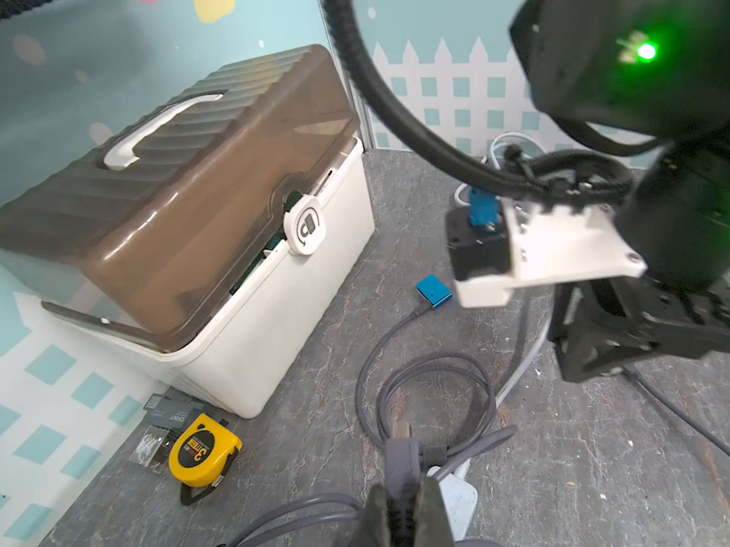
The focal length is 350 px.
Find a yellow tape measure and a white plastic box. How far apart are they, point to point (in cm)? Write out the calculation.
Yellow tape measure: pixel (207, 446), depth: about 34.3 cm
White plastic box: pixel (231, 365), depth: about 32.1 cm
Gap across the image: about 8.5 cm
Depth gap = 34.3 - 32.1 = 2.2 cm
Distance = sqrt(gap across the image^2 + depth gap^2) = sqrt(8.5^2 + 2.2^2) = 8.8 cm
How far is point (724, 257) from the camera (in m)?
0.156
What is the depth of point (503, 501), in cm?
29.9
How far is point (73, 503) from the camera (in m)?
0.357
